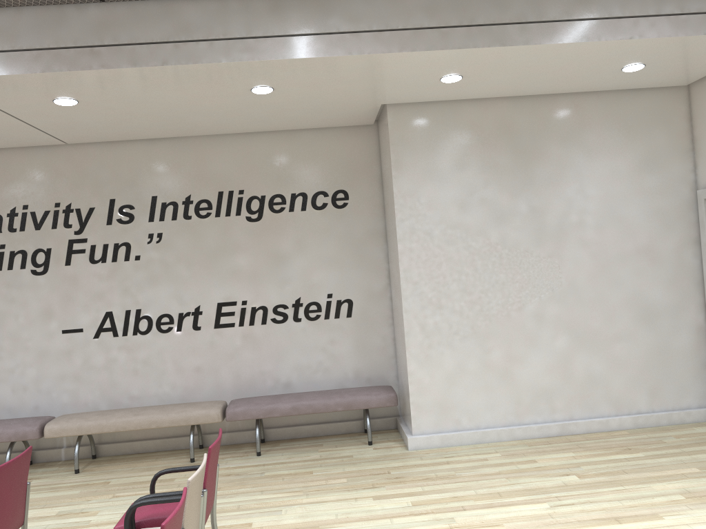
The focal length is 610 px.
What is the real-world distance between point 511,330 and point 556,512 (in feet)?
7.15

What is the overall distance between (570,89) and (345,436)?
4.39m

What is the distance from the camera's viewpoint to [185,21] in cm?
459

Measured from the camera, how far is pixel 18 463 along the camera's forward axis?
378 cm

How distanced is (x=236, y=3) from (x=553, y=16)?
96.0 inches

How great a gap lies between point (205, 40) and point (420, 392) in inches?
152

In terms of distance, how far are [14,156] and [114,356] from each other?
98.1 inches

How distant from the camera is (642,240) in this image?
637 cm

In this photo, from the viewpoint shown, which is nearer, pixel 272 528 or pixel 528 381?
pixel 272 528

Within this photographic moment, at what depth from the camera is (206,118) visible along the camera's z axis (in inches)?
244

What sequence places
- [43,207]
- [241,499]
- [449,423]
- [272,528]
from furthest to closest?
[43,207], [449,423], [241,499], [272,528]

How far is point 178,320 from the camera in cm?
691

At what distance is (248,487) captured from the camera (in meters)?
5.45

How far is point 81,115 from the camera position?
18.7 ft

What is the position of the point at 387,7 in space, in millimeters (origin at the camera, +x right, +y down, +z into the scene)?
(266, -1975, 4679)

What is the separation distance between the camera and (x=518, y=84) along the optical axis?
582 cm

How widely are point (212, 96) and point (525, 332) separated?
3.84 metres

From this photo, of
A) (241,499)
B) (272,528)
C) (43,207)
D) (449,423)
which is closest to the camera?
(272,528)

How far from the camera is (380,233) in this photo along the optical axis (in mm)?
7062

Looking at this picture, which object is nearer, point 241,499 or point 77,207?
point 241,499

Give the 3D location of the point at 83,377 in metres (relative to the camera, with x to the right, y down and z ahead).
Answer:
(-3.02, 1.26, 6.85)

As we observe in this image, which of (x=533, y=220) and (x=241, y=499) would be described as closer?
(x=241, y=499)

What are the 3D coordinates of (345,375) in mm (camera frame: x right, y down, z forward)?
(-83, 1273, 7026)
